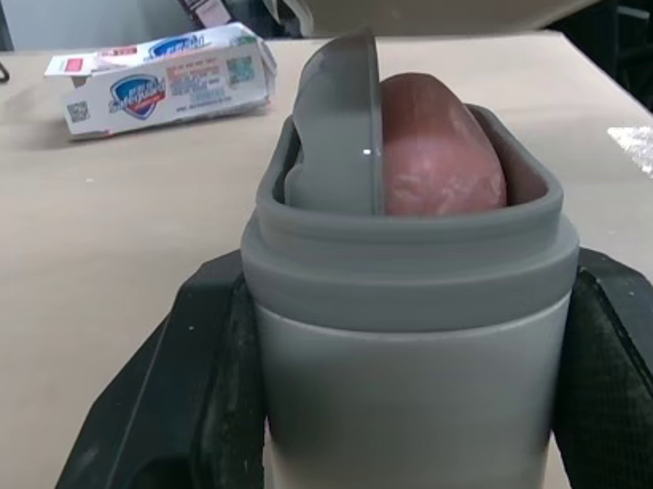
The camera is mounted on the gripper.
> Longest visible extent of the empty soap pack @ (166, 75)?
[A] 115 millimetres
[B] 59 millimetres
A
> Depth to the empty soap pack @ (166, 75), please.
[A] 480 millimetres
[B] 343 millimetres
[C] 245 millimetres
B
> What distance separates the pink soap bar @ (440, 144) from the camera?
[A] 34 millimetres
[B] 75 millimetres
B
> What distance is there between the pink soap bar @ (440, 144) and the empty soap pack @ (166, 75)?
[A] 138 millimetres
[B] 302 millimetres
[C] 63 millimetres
B
